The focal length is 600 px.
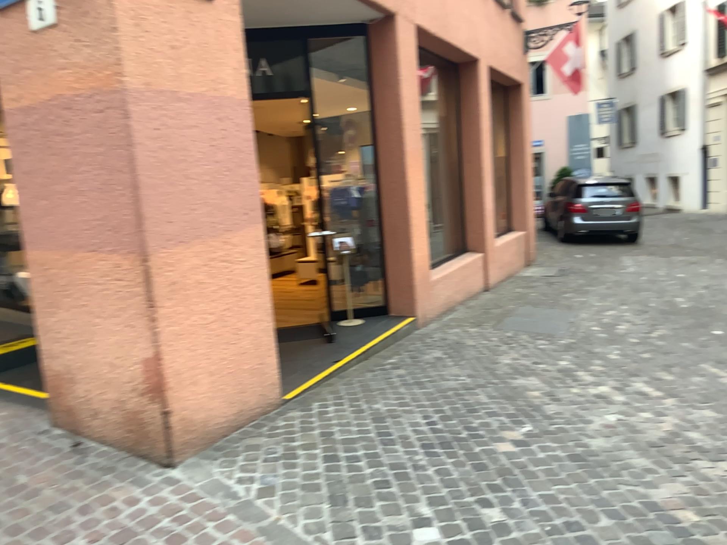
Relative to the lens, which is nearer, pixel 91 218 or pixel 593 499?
pixel 593 499

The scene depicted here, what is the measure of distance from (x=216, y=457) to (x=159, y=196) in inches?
53.1

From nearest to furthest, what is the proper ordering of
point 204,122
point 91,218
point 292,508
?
1. point 292,508
2. point 91,218
3. point 204,122

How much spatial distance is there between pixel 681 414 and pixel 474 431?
1.38 m

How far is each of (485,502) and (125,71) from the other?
251cm

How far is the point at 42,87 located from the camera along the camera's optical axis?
3.00 m

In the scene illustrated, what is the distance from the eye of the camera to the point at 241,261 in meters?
3.52

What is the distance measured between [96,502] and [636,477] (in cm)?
248

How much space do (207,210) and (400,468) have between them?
168 centimetres

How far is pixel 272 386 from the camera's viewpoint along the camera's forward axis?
3.76 meters

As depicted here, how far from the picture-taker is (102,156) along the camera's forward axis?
9.45 feet

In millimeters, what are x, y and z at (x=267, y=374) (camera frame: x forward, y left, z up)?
(3711, 558, -630)

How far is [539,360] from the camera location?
4.89 meters

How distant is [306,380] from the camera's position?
4.24 m

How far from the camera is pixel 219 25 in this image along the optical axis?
3.28 meters

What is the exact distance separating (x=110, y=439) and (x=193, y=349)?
671mm

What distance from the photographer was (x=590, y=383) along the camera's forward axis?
4.31 m

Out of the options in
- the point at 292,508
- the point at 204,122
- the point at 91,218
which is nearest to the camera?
the point at 292,508

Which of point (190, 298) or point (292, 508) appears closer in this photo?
point (292, 508)

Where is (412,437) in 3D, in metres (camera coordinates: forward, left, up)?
(3.29, -0.30, -0.90)

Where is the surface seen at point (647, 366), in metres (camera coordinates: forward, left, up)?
(4.75, -2.29, -0.74)

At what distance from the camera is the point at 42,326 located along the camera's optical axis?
3.38 meters
